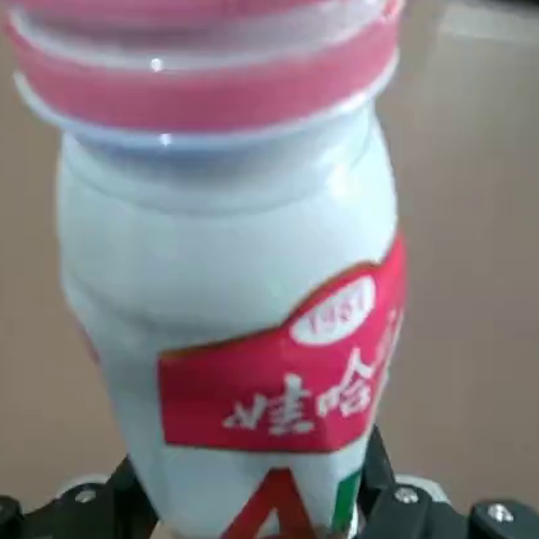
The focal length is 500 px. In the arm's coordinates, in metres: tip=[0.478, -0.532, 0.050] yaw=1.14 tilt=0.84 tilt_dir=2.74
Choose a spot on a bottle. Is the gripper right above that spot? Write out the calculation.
Bottle: pixel (227, 228)
Where the gripper would land: (276, 499)
Offset right in the picture ≈ 0.007 m (as if seen from straight overhead; perspective puts the point's pixel left of the landing spot)
Offset up in the picture ≈ -0.024 m (as if seen from straight overhead; perspective puts the point's pixel above the landing spot)
Picture right, in the arm's axes = (cos(yaw), sin(yaw)) = (cos(1.14), sin(1.14)) = (0.418, 0.909)
Picture up, in the arm's axes = (-sin(yaw), cos(yaw)) = (-0.909, 0.418)
Move = offset right × picture right + offset up × picture up = 0.007 × (0.418, 0.909) + (-0.024) × (-0.909, 0.418) = (0.025, -0.004) m
Goal = tip + move = (0.478, -0.532) + (0.025, -0.004) = (0.503, -0.536) m
Distance to move = √(0.025² + (-0.004)²) = 0.025 m
Lined up (within 0.02 m)? 0.025 ≥ 0.02, so no
